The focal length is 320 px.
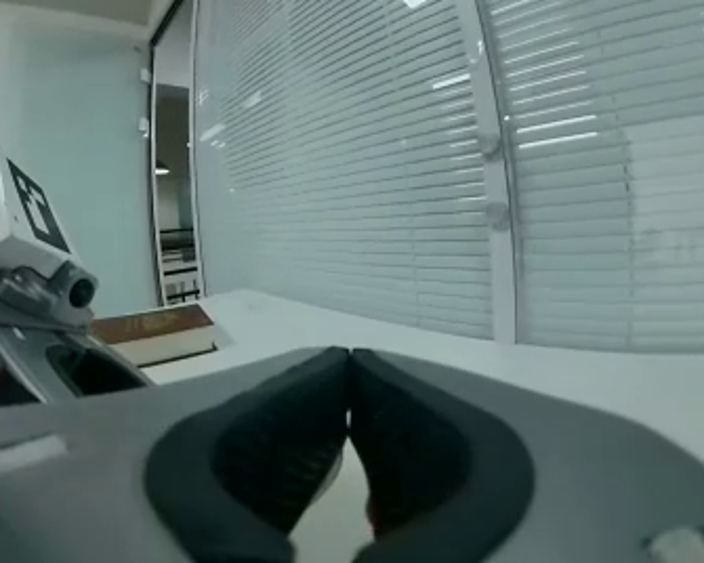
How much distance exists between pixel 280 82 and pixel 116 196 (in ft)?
5.597

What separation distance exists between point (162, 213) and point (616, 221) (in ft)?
8.255

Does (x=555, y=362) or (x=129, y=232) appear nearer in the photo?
(x=555, y=362)

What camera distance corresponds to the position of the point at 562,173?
366mm

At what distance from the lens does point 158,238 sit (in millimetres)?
1960

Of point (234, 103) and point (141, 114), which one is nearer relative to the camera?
point (234, 103)

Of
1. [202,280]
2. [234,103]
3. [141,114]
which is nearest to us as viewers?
[234,103]

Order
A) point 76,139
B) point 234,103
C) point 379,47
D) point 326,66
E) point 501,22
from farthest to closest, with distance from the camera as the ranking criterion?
point 76,139, point 234,103, point 326,66, point 379,47, point 501,22

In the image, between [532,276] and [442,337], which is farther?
[442,337]

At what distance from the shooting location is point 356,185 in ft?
1.997

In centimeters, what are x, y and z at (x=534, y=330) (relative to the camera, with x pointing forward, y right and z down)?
(44.6, 26.8, 8.4)

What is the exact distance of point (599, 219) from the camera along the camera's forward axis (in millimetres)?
352

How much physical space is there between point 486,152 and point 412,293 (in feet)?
0.910

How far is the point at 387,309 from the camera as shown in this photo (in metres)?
0.622

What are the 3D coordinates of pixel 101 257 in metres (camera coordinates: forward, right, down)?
(1.755, -1.610, -0.067)

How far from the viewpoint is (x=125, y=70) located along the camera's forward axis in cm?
156.2

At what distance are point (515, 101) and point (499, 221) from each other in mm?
178

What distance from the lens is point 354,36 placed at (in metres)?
0.521

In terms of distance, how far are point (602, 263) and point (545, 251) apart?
0.261ft

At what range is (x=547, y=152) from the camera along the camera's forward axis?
1.213 feet

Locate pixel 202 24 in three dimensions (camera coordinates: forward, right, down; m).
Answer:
(0.983, -0.668, -1.068)

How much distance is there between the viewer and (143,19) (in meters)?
1.583

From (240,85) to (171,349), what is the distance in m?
0.816
